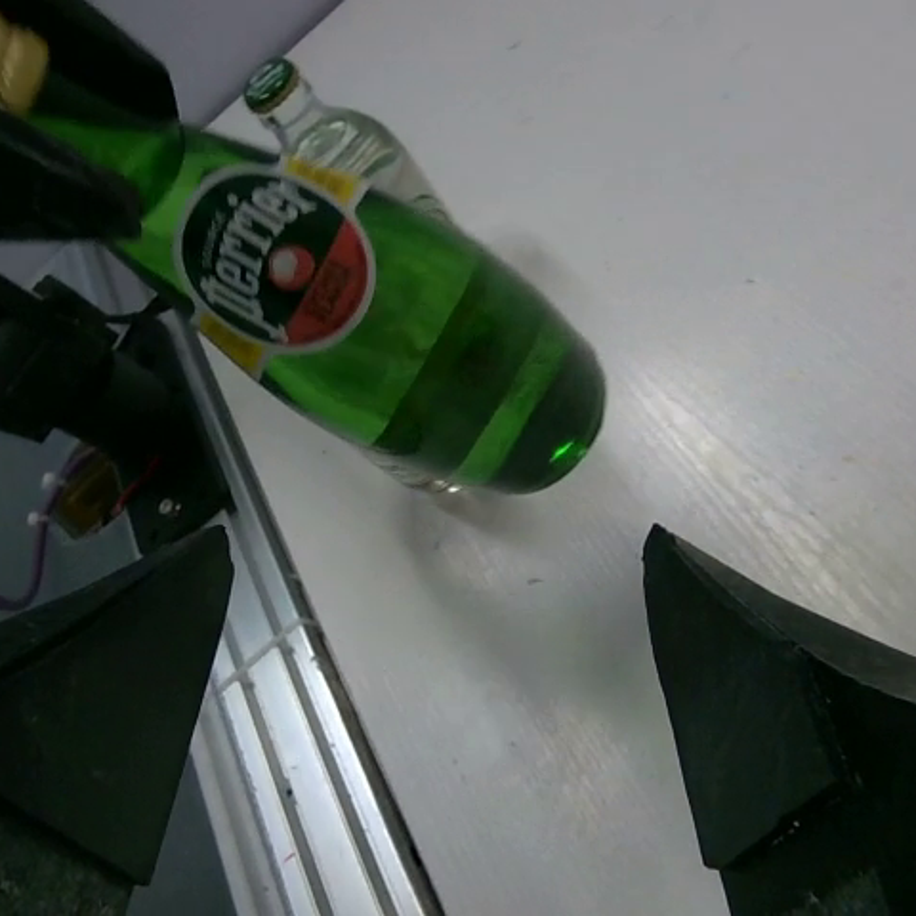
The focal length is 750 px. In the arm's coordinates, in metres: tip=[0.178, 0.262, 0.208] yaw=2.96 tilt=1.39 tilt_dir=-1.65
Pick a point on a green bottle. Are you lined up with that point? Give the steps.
Green bottle: at (361, 310)
Spot straight below the gripper: (674, 704)
Offset right in the picture ≈ -0.014 m
Offset up in the picture ≈ 0.056 m
Picture right, in the arm's axes = (cos(yaw), sin(yaw)) = (cos(2.96), sin(2.96)) = (-0.984, 0.181)
Picture up, in the arm's axes = (-sin(yaw), cos(yaw)) = (-0.181, -0.984)
Move = offset right × picture right + offset up × picture up = -0.014 × (-0.984, 0.181) + 0.056 × (-0.181, -0.984) = (0.004, -0.058) m
New position = tip + move = (0.178, 0.262) + (0.004, -0.058) = (0.182, 0.204) m
Length of the move = √(0.004² + (-0.058)²) = 0.058 m
Lined up (within 0.02 m)? 0.058 ≥ 0.02, so no
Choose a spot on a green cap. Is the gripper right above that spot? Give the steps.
Green cap: at (277, 77)
Spot straight below the gripper: (674, 704)
Offset right in the picture ≈ -0.096 m
Offset up in the picture ≈ 0.236 m
Picture right, in the arm's axes = (cos(yaw), sin(yaw)) = (cos(2.96), sin(2.96)) = (-0.984, 0.181)
Picture up, in the arm's axes = (-sin(yaw), cos(yaw)) = (-0.181, -0.984)
Move = offset right × picture right + offset up × picture up = -0.096 × (-0.984, 0.181) + 0.236 × (-0.181, -0.984) = (0.052, -0.250) m
New position = tip + move = (0.178, 0.262) + (0.052, -0.250) = (0.230, 0.012) m
Length of the move = √(0.052² + (-0.250)²) = 0.255 m
Lined up (within 0.02 m)? 0.255 ≥ 0.02, so no
